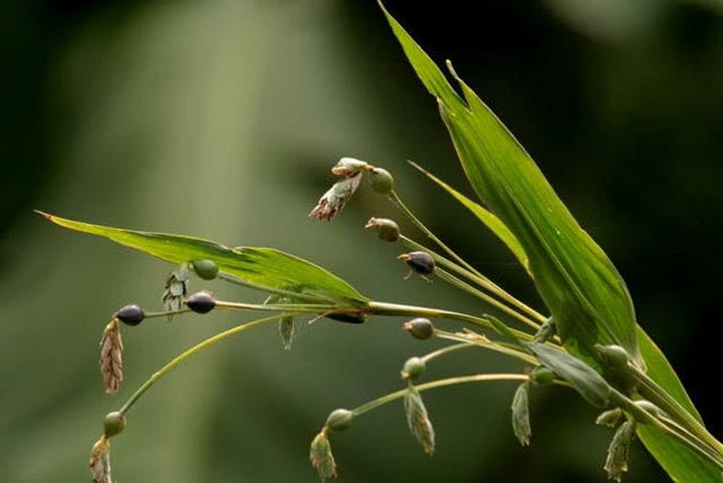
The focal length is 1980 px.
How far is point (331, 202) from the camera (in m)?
0.623
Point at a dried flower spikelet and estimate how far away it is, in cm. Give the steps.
Position in the image: (111, 356)
Edges: (111, 393), (113, 318)
Apparent size = sqrt((113 - 111)^2 + (393 - 318)^2) = 75 px
Physical size: about 2.4 cm
Distance = focal length * physical size / apparent size = 1980 * 2.4 / 75 = 63.4 cm
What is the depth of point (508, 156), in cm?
68.8
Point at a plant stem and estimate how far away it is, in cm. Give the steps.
Position in the image: (441, 384)
Edges: (352, 410), (527, 376)
Apparent size = sqrt((527 - 352)^2 + (410 - 376)^2) = 178 px
Physical size: about 5.5 cm
Distance = focal length * physical size / apparent size = 1980 * 5.5 / 178 = 61.2 cm
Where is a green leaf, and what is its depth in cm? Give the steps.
Position in the image: (231, 260)
Edges: (38, 212), (367, 299)
Apparent size = sqrt((367 - 38)^2 + (299 - 212)^2) = 340 px
Physical size: about 11.6 cm
Distance = focal length * physical size / apparent size = 1980 * 11.6 / 340 = 67.6 cm
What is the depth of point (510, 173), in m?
0.690
